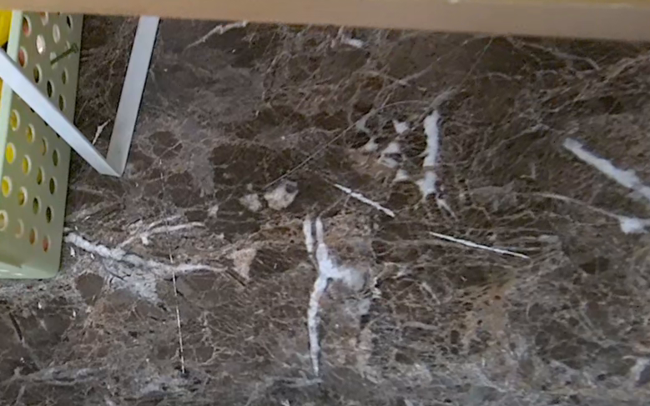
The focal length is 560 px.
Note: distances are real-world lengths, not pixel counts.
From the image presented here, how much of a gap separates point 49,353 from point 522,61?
10.63 inches

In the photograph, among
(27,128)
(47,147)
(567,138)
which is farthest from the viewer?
(567,138)

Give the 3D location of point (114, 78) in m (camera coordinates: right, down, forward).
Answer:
(-0.121, -0.069, 0.314)

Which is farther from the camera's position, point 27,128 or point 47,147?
point 47,147

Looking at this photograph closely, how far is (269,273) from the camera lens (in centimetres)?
28.4

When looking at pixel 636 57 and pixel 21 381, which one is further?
pixel 636 57

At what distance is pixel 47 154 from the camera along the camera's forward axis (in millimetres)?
266

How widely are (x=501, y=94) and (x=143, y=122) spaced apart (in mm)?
175

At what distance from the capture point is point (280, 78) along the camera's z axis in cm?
31.1

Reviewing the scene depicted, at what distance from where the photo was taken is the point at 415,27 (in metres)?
0.143

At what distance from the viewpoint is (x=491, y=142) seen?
30.0cm

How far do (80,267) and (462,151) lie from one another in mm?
198

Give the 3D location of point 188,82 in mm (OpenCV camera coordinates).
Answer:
(-76, -63, 312)

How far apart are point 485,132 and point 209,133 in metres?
0.131

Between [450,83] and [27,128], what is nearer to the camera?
[27,128]

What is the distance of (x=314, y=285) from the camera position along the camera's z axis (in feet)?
0.926

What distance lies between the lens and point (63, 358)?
27.2 centimetres

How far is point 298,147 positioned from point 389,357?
106mm

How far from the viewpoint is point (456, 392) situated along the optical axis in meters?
0.270

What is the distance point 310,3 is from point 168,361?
193 millimetres

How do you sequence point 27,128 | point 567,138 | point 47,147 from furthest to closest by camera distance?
point 567,138, point 47,147, point 27,128

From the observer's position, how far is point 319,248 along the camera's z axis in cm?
28.7

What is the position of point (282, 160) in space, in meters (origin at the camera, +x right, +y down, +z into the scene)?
(-0.024, -0.020, 0.299)
